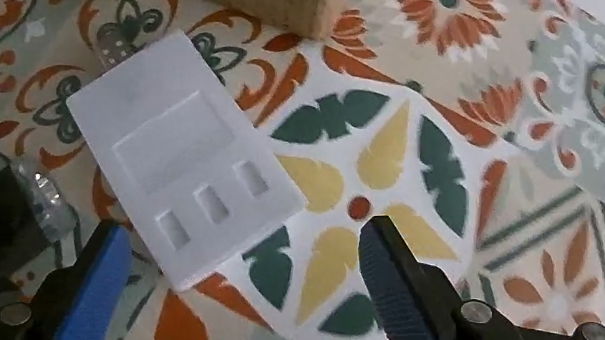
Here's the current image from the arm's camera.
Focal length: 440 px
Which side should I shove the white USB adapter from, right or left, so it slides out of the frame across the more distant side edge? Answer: Left
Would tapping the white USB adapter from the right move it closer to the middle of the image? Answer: No
